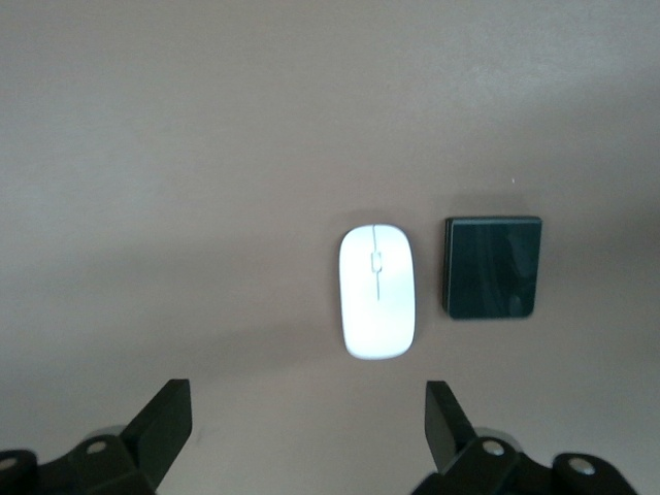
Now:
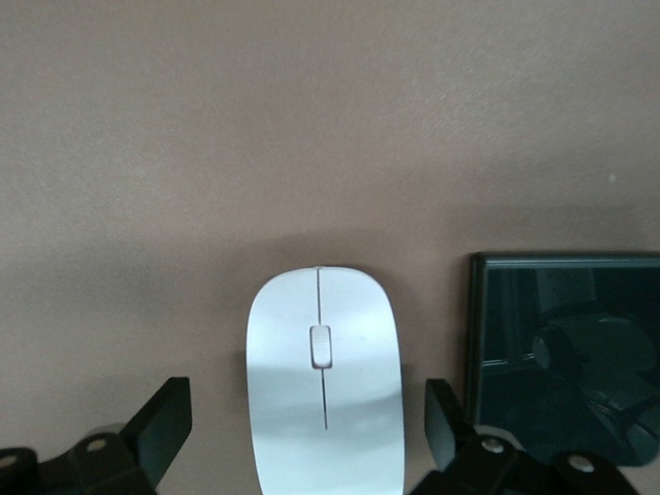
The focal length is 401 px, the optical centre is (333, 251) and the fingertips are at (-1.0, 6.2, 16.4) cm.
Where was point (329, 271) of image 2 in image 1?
[379, 226]
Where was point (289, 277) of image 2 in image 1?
[359, 229]
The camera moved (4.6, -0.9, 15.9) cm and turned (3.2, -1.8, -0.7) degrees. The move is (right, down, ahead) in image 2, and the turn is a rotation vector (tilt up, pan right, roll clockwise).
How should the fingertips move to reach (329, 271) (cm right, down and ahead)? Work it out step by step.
Match in image 1: (379, 226)
Lens distortion: small
Without the rotation = (379, 226) rotated by (-3.2, 1.8, 0.7) degrees = (392, 249)
Parallax in x = 392 - 329 = 63 px
Pixels from centre = 392 - 333 = 59 px
Depth = (focal length · move right - pixels from centre · move ahead) / parallax = (401 · 4.6 - 59 · 15.9) / 63 = (1844.6 - 938.1) / 63 = 906.5 / 63 = 14.4 cm
Right of the camera = (x - centre x) · depth / focal length = (329 - 333) · 14.4 / 401 = -0.1 cm
Down from the camera = (y - centre y) · depth / focal length = (271 - 251) · 14.4 / 401 = 0.7 cm
From the fingertips = (right, down, depth) - fingertips = (-0.1, 0.7, 14.4) - (-1.0, 6.2, 16.4) = (0.9, -5.5, -2.0) cm
Between the fingers? no
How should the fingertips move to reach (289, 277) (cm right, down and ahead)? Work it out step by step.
Match in image 1: (359, 229)
Lens distortion: small
Without the rotation = (359, 229) rotated by (-3.2, 1.8, 0.7) degrees = (372, 252)
Parallax in x = 372 - 289 = 83 px
Pixels from centre = 372 - 333 = 39 px
Depth = (focal length · move right - pixels from centre · move ahead) / parallax = (401 · 4.6 - 39 · 15.9) / 83 = (1844.6 - 620.1) / 83 = 1224.5 / 83 = 14.8 cm
Right of the camera = (x - centre x) · depth / focal length = (289 - 333) · 14.8 / 401 = -1.6 cm
Down from the camera = (y - centre y) · depth / focal length = (277 - 251) · 14.8 / 401 = 1.0 cm
From the fingertips = (right, down, depth) - fingertips = (-1.6, 1.0, 14.8) - (-1.0, 6.2, 16.4) = (-0.6, -5.2, -1.6) cm
Between the fingers? no
